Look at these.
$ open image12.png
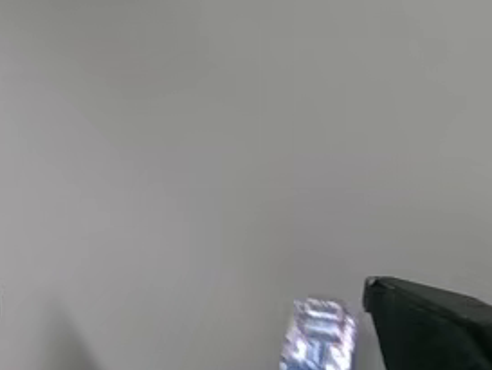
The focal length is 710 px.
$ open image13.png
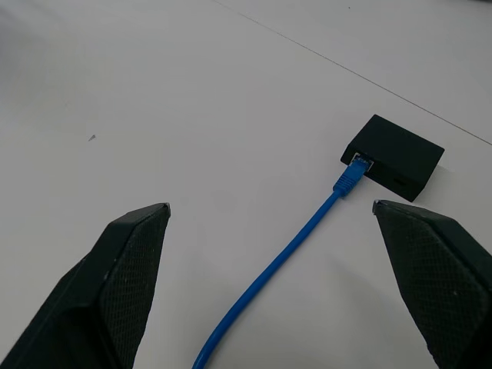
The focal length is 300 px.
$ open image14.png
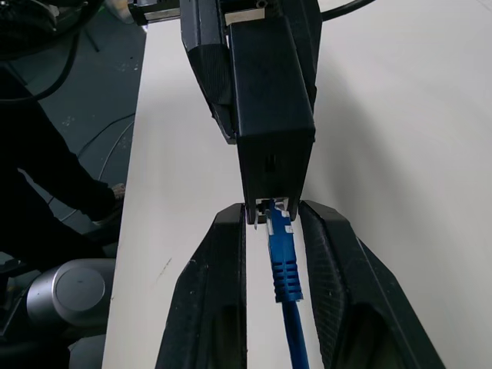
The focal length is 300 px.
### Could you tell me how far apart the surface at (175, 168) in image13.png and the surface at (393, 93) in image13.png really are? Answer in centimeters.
It comes to 21.1 cm.

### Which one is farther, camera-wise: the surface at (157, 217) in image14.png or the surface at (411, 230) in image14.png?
The farther one is the surface at (157, 217) in image14.png.

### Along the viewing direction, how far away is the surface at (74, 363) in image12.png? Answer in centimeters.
About 11.5 cm.

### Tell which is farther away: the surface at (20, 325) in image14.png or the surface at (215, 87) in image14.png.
The surface at (20, 325) in image14.png, I'd say.

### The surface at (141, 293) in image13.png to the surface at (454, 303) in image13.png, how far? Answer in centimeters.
Close to 7.1 cm.

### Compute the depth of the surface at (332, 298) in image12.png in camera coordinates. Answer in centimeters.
Roughly 11.9 cm.

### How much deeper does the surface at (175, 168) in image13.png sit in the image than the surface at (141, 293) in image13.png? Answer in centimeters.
Close to 13.8 cm.

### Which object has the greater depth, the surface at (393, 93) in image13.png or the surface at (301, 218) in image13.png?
The farther one is the surface at (393, 93) in image13.png.

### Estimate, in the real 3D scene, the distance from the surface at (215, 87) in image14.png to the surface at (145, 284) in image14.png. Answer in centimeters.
It comes to 17.9 cm.

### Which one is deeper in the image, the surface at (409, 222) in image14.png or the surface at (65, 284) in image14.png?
the surface at (65, 284) in image14.png

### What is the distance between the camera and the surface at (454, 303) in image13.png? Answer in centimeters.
The depth is 6.4 cm.

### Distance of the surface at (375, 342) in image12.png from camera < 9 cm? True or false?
false

